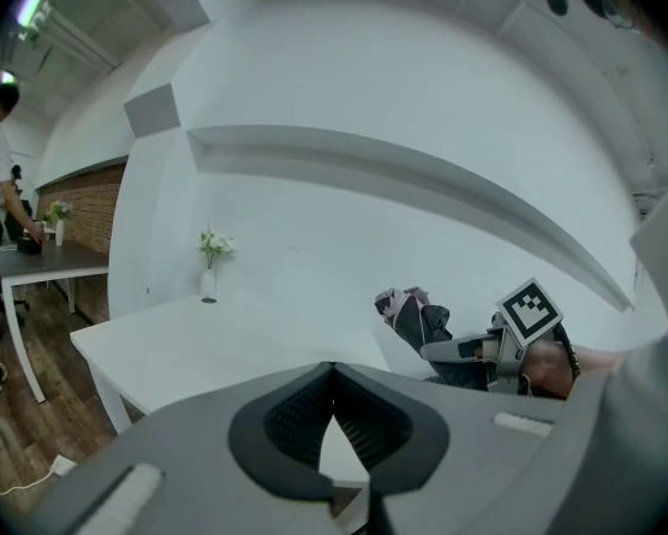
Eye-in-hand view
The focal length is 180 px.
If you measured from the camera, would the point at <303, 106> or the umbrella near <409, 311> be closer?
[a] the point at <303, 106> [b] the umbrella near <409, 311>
b
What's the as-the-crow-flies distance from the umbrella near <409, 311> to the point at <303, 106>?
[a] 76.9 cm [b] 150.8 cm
a
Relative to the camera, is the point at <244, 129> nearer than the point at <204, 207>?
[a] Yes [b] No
a
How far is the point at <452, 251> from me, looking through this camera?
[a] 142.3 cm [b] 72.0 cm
b
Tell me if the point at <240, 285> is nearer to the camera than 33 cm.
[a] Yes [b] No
b
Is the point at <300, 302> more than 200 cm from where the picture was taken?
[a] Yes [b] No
b
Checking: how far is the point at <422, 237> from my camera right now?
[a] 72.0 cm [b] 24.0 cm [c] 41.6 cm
a
